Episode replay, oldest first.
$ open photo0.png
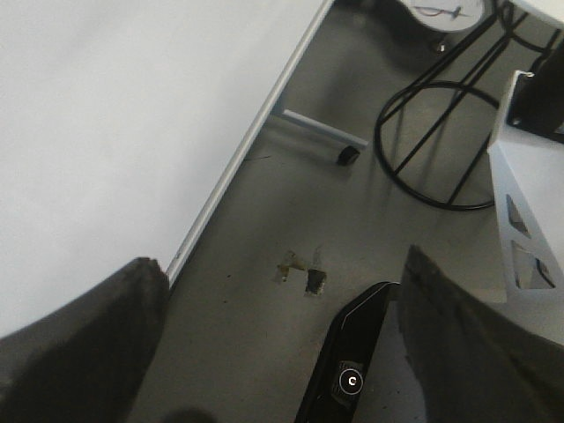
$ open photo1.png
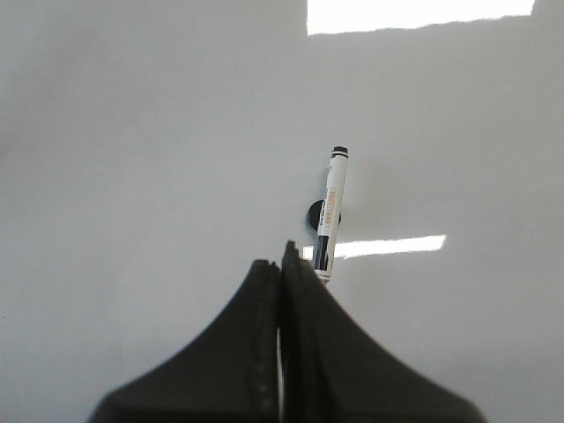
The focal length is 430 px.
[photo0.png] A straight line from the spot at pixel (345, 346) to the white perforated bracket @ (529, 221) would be 56.9 centimeters long.
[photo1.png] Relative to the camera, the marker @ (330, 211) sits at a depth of 36.4 centimeters.
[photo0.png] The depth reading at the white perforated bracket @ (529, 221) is 50.1 centimeters.
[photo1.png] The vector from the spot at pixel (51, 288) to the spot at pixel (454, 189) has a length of 36.0 centimeters.
